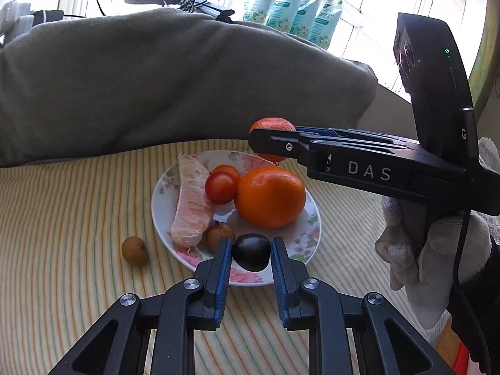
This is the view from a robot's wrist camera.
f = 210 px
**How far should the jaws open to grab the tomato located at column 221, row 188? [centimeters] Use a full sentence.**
The width of the tomato located at column 221, row 188 is 3.1 centimeters.

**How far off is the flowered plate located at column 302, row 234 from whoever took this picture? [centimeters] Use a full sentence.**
From where the picture was taken, the flowered plate located at column 302, row 234 is about 21.5 centimeters away.

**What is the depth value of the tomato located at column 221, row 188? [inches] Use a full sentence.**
The camera is separated from the tomato located at column 221, row 188 by 7.7 inches.

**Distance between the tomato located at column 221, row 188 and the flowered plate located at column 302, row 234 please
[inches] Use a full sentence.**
The tomato located at column 221, row 188 and the flowered plate located at column 302, row 234 are 3.8 inches apart.

